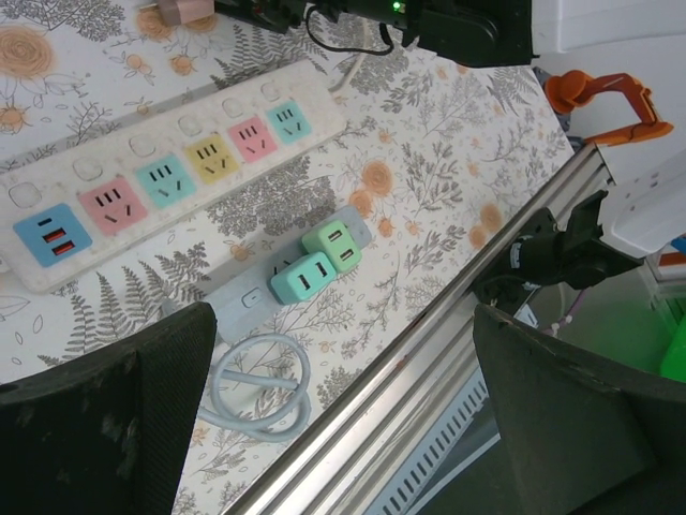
Prompt: For the grey strip @ [241, 306], what's the left/right correction for the gripper? Roughly is fine. Tell me briefly.
Response: 8 centimetres to the left.

Prompt: Work out how far the grey strip @ [241, 306] is from the camera's viewpoint. Roughly is fine. Tell me briefly.
Response: Estimated at 34 centimetres.

